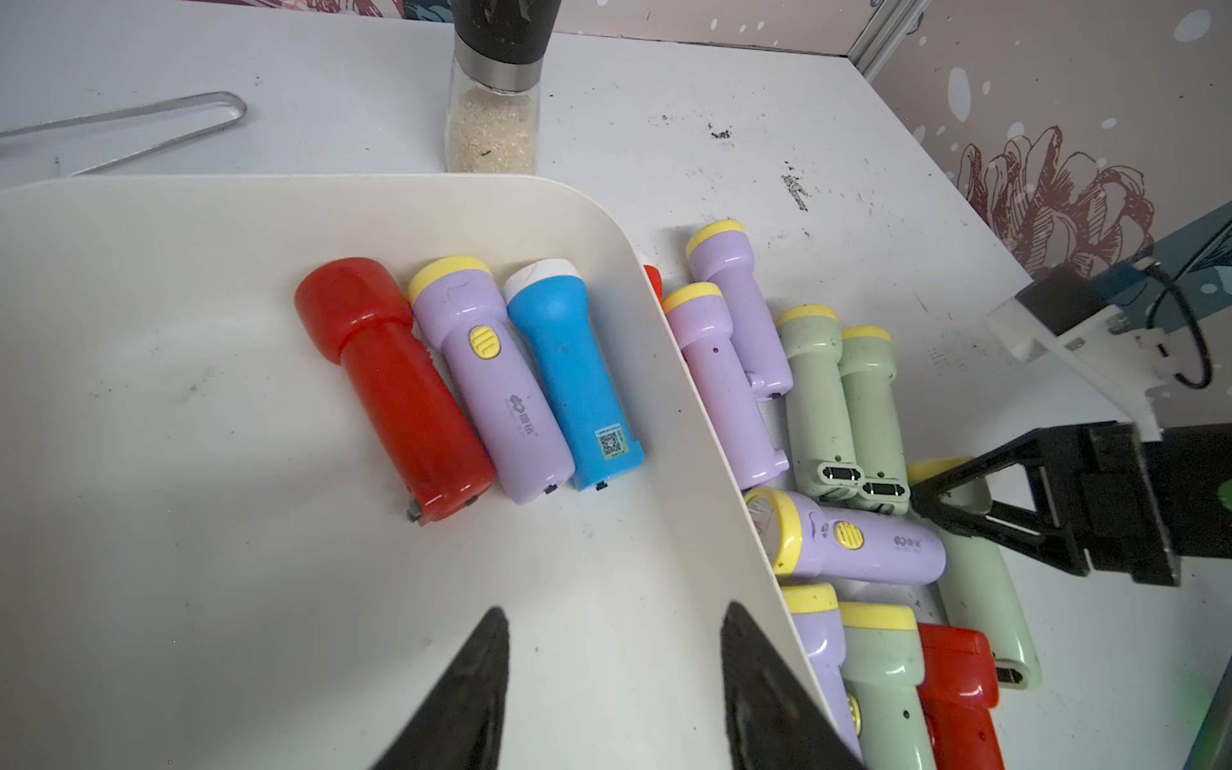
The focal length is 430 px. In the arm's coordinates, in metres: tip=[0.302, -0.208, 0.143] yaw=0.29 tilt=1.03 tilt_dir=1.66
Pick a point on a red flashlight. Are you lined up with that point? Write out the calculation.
Red flashlight: at (353, 308)
Spot straight below the gripper: (528, 634)
Offset right in the image: about -0.098 m
Offset up in the image: about 0.122 m
Image right, in the arm's axes = (cos(yaw), sin(yaw)) = (cos(0.29), sin(0.29)) = (0.958, 0.286)
Image up, in the arm's axes = (-sin(yaw), cos(yaw)) = (-0.286, 0.958)
Move = offset right * image right + offset up * image up = -0.098 * (0.958, 0.286) + 0.122 * (-0.286, 0.958) = (-0.129, 0.089) m
New position = tip + move = (0.302, -0.208) + (-0.129, 0.089) = (0.173, -0.119) m
Length of the move = sqrt((-0.129)^2 + 0.089^2) = 0.157 m
Lined up (within 0.02 m)? 0.157 >= 0.02, so no
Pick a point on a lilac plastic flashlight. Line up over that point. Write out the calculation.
Lilac plastic flashlight: at (699, 319)
Spot straight below the gripper: (528, 634)
Offset right in the image: about 0.084 m
Offset up in the image: about 0.158 m
Image right, in the arm's axes = (cos(yaw), sin(yaw)) = (cos(0.29), sin(0.29)) = (0.958, 0.286)
Image up, in the arm's axes = (-sin(yaw), cos(yaw)) = (-0.286, 0.958)
Move = offset right * image right + offset up * image up = 0.084 * (0.958, 0.286) + 0.158 * (-0.286, 0.958) = (0.035, 0.175) m
New position = tip + move = (0.302, -0.208) + (0.035, 0.175) = (0.337, -0.033) m
Length of the move = sqrt(0.035^2 + 0.175^2) = 0.178 m
Lined up to begin with (within 0.02 m)? 0.178 >= 0.02, so no
